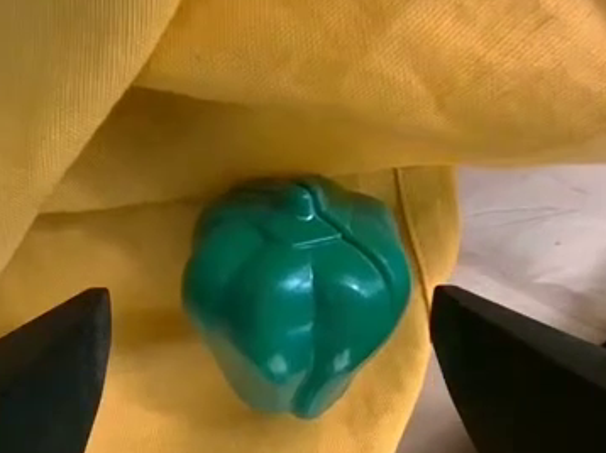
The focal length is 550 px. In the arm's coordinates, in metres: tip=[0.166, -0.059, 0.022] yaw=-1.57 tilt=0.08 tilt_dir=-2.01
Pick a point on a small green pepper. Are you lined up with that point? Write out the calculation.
Small green pepper: at (298, 316)
Going straight down, the gripper lands at: (279, 309)
Gap right in the image ≈ 0.003 m
Gap up in the image ≈ 0.000 m
Image right, in the arm's axes = (cos(yaw), sin(yaw)) = (cos(-1.57), sin(-1.57)) = (0.001, -1.000)
Image up, in the arm's axes = (-sin(yaw), cos(yaw)) = (1.000, 0.001)
Move = gap right * image right + gap up * image up = 0.003 * (0.001, -1.000) + 0.000 * (1.000, 0.001) = (0.000, -0.003) m
Goal = tip + move = (0.166, -0.059) + (0.000, -0.003) = (0.166, -0.062) m
Distance to move = sqrt(0.000^2 + (-0.003)^2) = 0.003 m
Lined up (within 0.02 m)? 0.003 < 0.02, so yes
